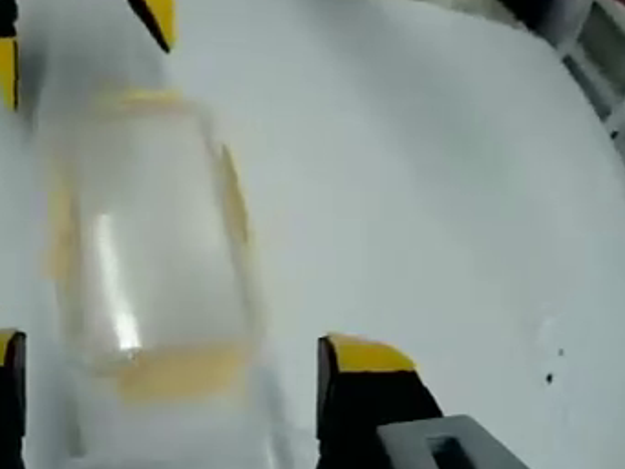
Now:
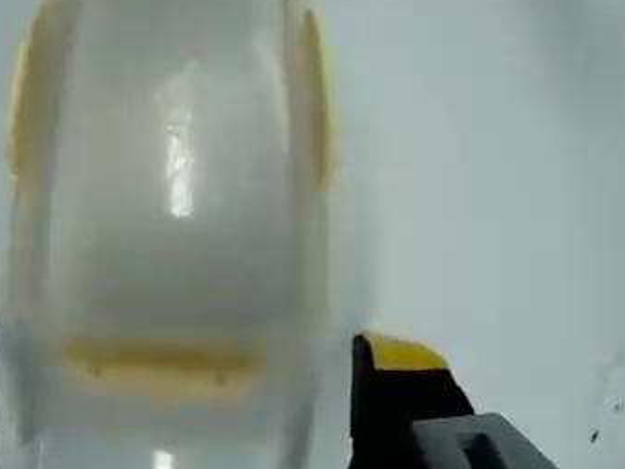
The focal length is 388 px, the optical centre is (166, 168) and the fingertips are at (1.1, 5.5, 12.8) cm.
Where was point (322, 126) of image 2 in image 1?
[242, 214]
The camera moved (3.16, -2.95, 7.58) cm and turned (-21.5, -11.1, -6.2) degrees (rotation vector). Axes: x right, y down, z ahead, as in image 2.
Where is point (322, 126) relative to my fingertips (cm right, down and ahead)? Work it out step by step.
Same point in image 1: (242, 214)
Lens distortion: too large to triangulate
Depth by eye ≈ 13.8 cm
Right of the camera ≈ 5.9 cm
Down from the camera ≈ -1.6 cm
From the fingertips = (right, down, depth) − fingertips = (5.9, -1.6, 13.8) − (1.1, 5.5, 12.8) = (4.8, -7.1, 1.0) cm
Would the fingertips close on that exact spot? no
